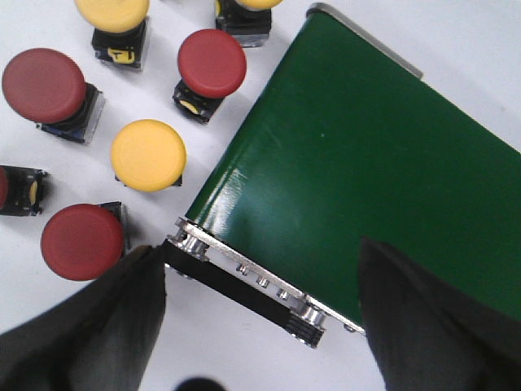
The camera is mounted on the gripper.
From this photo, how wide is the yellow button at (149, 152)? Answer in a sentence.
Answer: That'd be about 3.8 cm.
